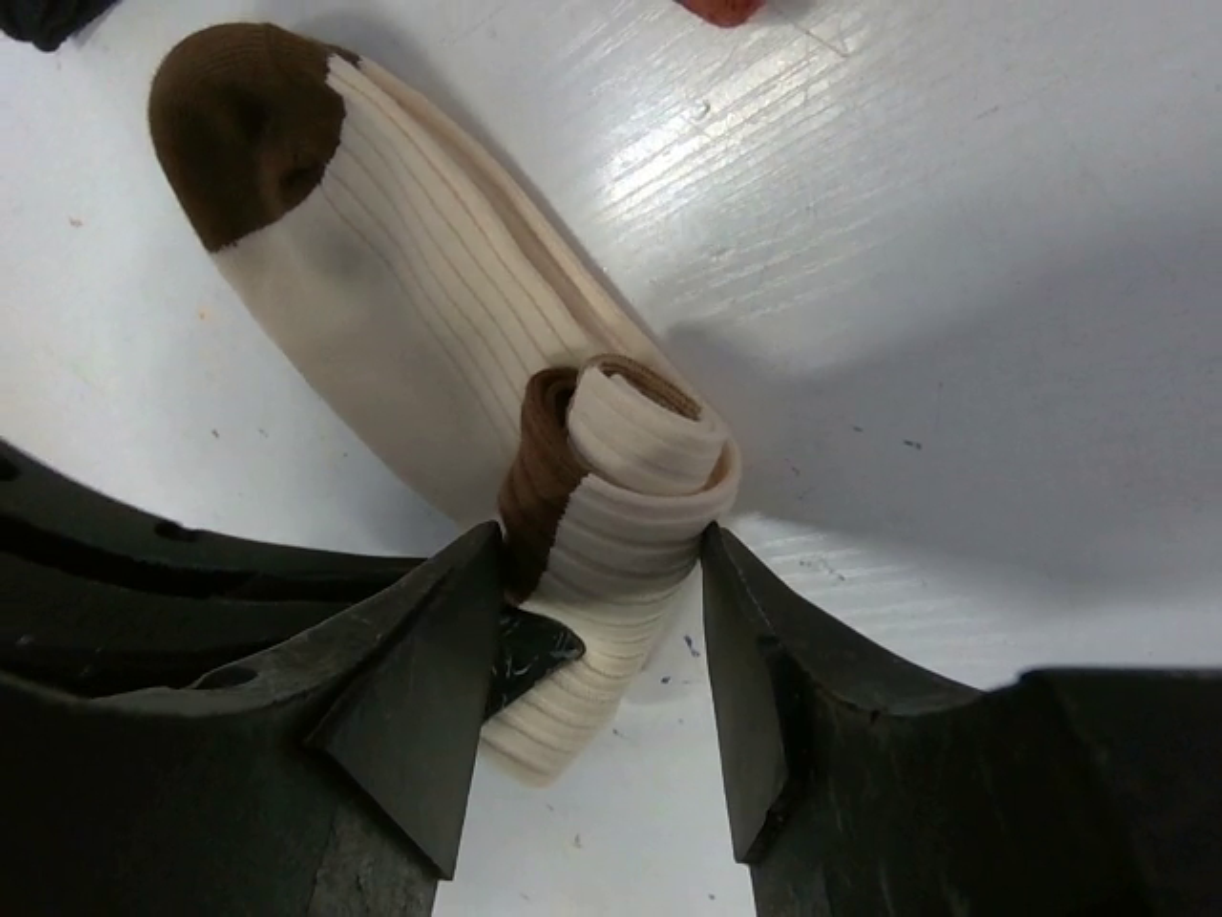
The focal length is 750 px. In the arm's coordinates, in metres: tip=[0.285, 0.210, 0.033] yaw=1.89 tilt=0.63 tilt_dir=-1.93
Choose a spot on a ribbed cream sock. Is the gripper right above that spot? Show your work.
Ribbed cream sock: at (422, 295)
Spot straight below the gripper: (655, 494)
Error right in the image ≈ -0.051 m
Error up in the image ≈ 0.041 m
Image right, in the arm's axes = (cos(yaw), sin(yaw)) = (cos(1.89), sin(1.89)) = (-0.314, 0.949)
Image up, in the arm's axes = (-sin(yaw), cos(yaw)) = (-0.949, -0.314)
Move = error right × image right + error up × image up = -0.051 × (-0.314, 0.949) + 0.041 × (-0.949, -0.314) = (-0.023, -0.061) m
Goal = tip + move = (0.285, 0.210) + (-0.023, -0.061) = (0.262, 0.149) m
Distance to move = √((-0.023)² + (-0.061)²) = 0.065 m
Lined up (within 0.02 m)? 0.065 ≥ 0.02, so no
